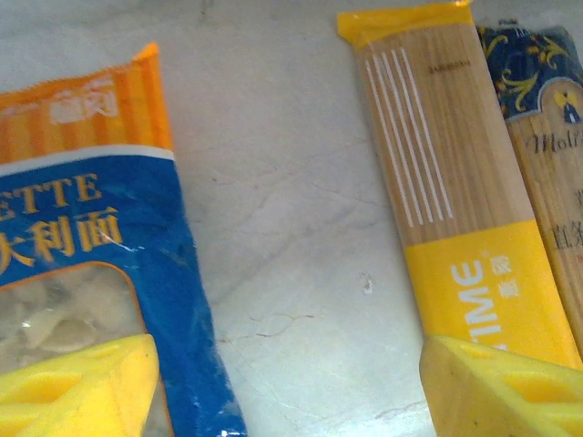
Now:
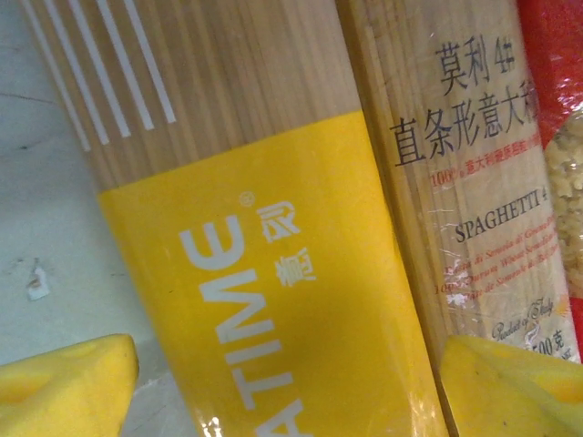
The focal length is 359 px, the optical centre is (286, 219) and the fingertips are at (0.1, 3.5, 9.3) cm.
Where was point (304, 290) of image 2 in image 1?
[513, 300]
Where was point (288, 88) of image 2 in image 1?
[502, 208]
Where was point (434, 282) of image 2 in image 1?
[578, 303]
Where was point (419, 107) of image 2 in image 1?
[566, 220]
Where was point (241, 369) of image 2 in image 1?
[477, 338]
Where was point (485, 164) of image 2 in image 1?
out of view
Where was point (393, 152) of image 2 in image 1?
[552, 243]
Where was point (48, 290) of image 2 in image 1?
[372, 291]
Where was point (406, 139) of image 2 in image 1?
[560, 236]
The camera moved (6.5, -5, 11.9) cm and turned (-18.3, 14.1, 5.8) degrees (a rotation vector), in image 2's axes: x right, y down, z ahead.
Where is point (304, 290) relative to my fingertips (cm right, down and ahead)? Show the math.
Same point in image 1: (513, 300)
Lens distortion: small
Without the rotation = (513, 300) rotated by (18.3, -14.1, -5.8) degrees = (403, 165)
Disparity in y = 165 - 290 = -125 px
Pixels from centre = 165 - 219 = -54 px
Depth = (focal length · move down - pixels from centre · move ahead) / disparity = (359 · (-5) - (-54) · 11.9) / (-125) = (-1795 - (-642.6)) / (-125) = -1152.4 / (-125) = 9.2 cm
Right of the camera = (x - centre x) · depth / focal length = (304 - 286) · 9.2 / 359 = 0.5 cm
Down from the camera = (y - centre y) · depth / focal length = (290 - 219) · 9.2 / 359 = 1.8 cm
From the fingertips = (right, down, depth) - fingertips = (0.5, 1.8, 9.2) - (0.1, 3.5, 9.3) = (0.4, -1.7, -0.1) cm
If I closed now, would that point be between the fingertips? maybe
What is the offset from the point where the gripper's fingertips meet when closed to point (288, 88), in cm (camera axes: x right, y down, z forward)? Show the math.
Same point in image 1: (502, 208)
Lens distortion: small
Without the rotation = (502, 208) rotated by (18.3, -14.1, -5.8) degrees = (397, 78)
Disparity in x = 397 - 288 = 109 px
Pixels from centre = 397 - 286 = 111 px
Depth = (focal length · move right - pixels from centre · move ahead) / disparity = (359 · 6.5 - 111 · 11.9) / 109 = (2333.5 - 1320.9) / 109 = 1012.6 / 109 = 9.3 cm
Right of the camera = (x - centre x) · depth / focal length = (288 - 286) · 9.3 / 359 = 0.1 cm
Down from the camera = (y - centre y) · depth / focal length = (88 - 219) · 9.3 / 359 = -3.4 cm
From the fingertips = (right, down, depth) - fingertips = (0.1, -3.4, 9.3) - (0.1, 3.5, 9.3) = (0.0, -6.9, 0.0) cm
If I closed now, would that point be between the fingertips? no
